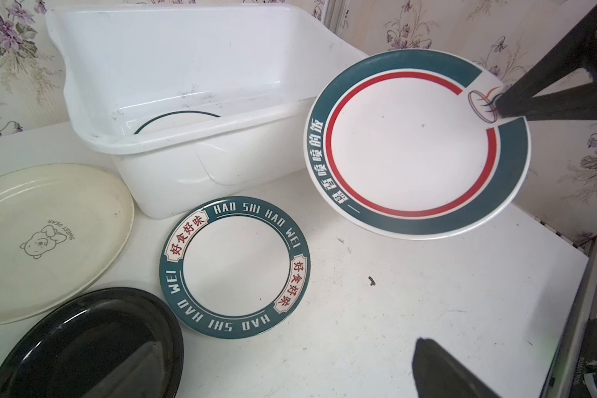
The distance from the fingertips to the lettered plate at pixel (233, 265) is 24.2cm.
Measured along the approach axis, the fingertips are short of the black plate at pixel (86, 367) by 9.4cm.
The black plate at pixel (86, 367) is positioned to the gripper's left.
For the fingers to line up with the cream plate at pixel (18, 244), the hand should shift 31.1cm to the left.
In the pointing direction, the distance still to close between the jaws and the cream plate at pixel (18, 244) is 19.2cm.
